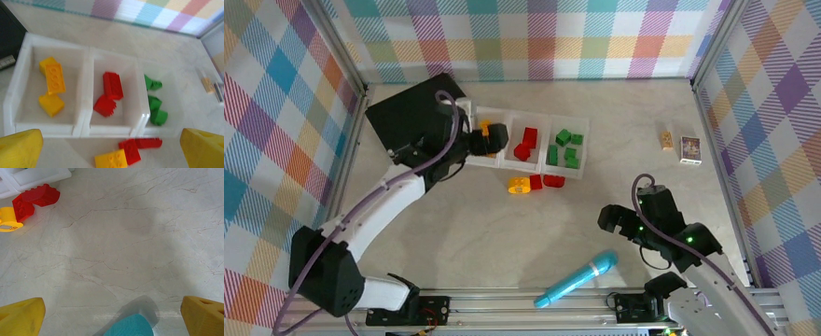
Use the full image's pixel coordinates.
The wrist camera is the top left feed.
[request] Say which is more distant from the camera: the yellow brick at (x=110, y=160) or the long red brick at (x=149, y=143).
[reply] long red brick
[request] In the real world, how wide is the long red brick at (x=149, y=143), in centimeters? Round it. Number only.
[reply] 2
